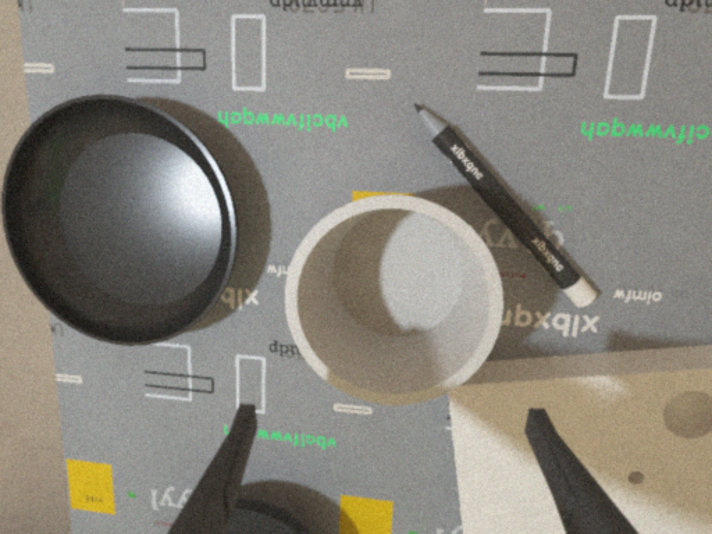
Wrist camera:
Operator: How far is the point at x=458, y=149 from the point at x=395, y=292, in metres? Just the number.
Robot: 0.074
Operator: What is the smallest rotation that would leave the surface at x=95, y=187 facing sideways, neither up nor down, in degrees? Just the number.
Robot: 90
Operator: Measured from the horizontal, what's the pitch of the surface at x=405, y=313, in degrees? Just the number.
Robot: 0
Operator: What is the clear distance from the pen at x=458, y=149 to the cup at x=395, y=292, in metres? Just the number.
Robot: 0.017
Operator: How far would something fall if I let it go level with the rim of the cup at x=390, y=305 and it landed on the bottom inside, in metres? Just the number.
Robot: 0.053
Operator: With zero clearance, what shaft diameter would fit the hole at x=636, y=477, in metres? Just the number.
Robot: 0.007
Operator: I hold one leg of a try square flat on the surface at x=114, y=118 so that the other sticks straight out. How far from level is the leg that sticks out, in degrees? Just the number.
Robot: 48
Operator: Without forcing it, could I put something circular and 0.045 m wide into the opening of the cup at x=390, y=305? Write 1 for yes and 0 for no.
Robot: 1
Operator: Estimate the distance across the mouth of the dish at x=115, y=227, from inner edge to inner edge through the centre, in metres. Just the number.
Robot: 0.120
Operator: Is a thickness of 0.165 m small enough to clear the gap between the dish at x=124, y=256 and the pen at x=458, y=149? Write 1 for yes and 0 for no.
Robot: 0
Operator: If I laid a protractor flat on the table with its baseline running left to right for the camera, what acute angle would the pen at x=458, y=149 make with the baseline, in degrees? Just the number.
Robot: 47
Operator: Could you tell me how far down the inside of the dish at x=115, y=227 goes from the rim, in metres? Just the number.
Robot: 0.020
